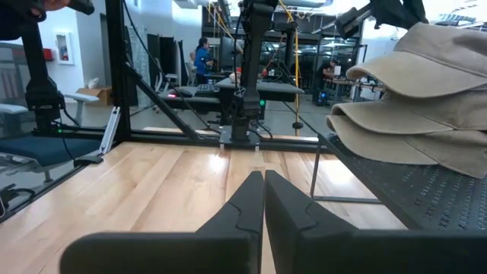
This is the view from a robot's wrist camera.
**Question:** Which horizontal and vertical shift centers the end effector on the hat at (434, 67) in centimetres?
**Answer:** 25.5 to the right; 2.9 up

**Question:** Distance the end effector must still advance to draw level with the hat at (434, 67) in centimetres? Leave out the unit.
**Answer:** 25.7

